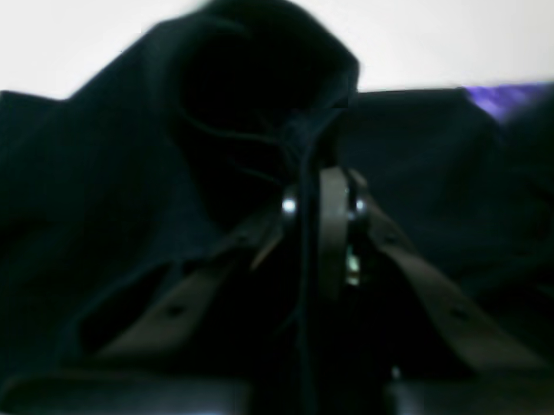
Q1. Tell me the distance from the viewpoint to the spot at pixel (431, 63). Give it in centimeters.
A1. about 22.4 centimeters

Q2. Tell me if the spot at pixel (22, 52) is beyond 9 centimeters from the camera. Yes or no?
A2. yes

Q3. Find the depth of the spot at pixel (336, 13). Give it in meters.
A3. about 0.227 meters

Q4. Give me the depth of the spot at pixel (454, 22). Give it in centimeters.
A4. about 23.8 centimeters

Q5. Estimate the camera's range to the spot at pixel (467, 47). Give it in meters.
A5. about 0.234 meters

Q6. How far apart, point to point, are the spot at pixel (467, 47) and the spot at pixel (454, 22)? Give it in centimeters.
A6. about 2.4 centimeters

